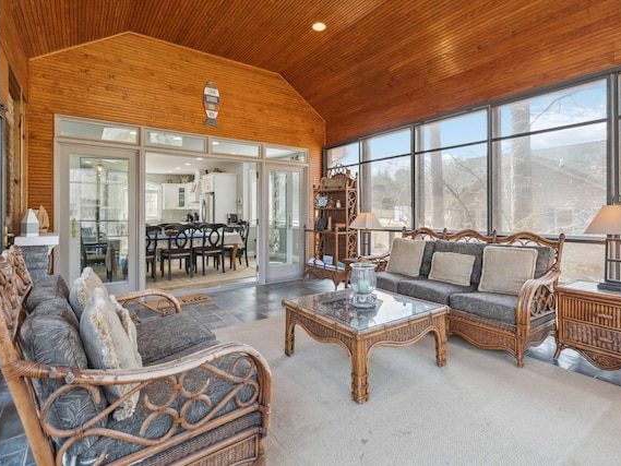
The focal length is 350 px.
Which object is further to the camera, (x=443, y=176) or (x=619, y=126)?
(x=443, y=176)

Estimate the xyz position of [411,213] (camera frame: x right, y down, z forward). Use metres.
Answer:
(1.57, -0.30, 5.40)

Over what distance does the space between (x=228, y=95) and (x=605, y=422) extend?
235 inches

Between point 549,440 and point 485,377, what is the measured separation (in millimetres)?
762

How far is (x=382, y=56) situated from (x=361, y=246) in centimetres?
309

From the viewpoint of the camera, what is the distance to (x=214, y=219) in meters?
10.3

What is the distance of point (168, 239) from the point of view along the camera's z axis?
251 inches

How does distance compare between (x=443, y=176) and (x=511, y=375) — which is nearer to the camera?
(x=511, y=375)

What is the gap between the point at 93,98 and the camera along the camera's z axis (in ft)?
15.8

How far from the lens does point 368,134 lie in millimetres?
6110

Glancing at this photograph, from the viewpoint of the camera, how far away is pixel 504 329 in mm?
2939

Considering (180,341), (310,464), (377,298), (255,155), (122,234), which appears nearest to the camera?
(310,464)

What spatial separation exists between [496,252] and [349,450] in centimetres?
259

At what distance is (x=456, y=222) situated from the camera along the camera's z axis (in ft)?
15.8

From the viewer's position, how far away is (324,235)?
654 centimetres

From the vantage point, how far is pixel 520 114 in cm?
414

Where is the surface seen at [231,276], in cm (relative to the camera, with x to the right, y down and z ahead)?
(-151, 84, 689)

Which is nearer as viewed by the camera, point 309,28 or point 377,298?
point 377,298

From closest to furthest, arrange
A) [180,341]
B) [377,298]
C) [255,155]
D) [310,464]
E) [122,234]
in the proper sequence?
[310,464]
[180,341]
[377,298]
[122,234]
[255,155]

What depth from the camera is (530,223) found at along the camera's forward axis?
4.04 meters

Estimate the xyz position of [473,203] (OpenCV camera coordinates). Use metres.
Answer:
(2.16, -0.39, 4.61)

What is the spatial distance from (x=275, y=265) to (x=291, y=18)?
394 centimetres

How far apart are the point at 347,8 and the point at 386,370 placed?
4.13m
